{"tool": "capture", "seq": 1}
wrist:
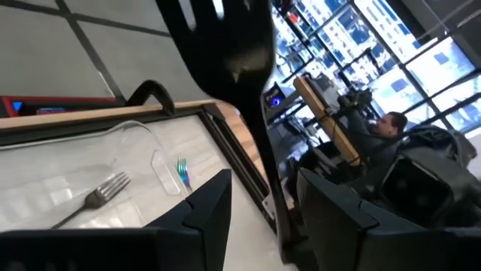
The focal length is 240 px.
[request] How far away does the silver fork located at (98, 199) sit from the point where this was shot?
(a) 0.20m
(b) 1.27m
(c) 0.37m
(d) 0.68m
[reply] c
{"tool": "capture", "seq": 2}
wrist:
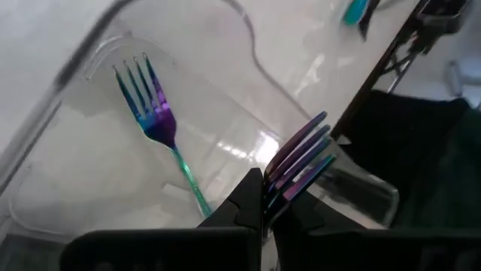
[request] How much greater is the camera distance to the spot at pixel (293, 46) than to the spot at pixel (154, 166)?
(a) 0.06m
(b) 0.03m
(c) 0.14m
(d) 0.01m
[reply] a
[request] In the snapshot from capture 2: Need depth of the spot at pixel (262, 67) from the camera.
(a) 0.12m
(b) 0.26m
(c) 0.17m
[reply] b
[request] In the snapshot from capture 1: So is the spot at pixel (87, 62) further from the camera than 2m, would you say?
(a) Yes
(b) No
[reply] b
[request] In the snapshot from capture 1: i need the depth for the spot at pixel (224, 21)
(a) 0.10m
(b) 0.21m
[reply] a
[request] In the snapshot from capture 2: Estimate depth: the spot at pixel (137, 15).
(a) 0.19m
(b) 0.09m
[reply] a
